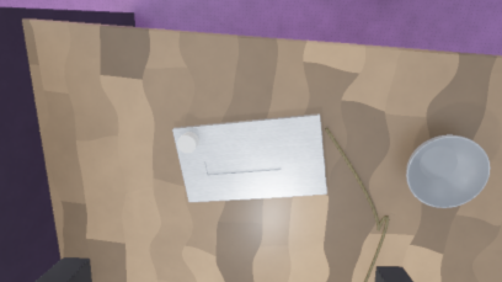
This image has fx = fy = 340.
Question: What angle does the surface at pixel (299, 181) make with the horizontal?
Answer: Approximately 0 deg.

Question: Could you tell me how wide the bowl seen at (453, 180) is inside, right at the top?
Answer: Approximately 0.095 m.

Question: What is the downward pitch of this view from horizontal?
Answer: Approximately 68 deg.

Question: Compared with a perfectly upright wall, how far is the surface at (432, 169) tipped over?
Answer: Approximately 90 deg.

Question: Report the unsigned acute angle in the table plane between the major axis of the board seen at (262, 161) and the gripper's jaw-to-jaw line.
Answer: Approximately 9 deg.

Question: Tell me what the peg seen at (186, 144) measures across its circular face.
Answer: Approximately 0.026 m.

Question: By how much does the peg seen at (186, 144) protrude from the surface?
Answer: Approximately 0.016 m.

